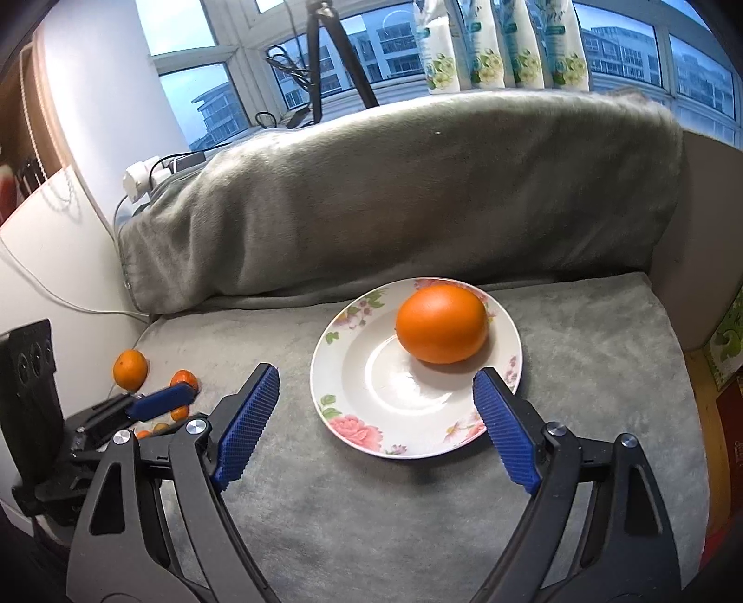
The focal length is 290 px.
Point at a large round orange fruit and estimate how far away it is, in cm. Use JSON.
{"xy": [442, 321], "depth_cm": 20.5}
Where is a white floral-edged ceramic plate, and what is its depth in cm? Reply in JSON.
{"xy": [388, 402], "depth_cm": 23.0}
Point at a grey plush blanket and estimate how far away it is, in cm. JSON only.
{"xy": [483, 187], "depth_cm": 22.5}
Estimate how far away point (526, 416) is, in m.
0.077
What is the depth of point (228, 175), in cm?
26.4
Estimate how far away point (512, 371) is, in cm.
19.2
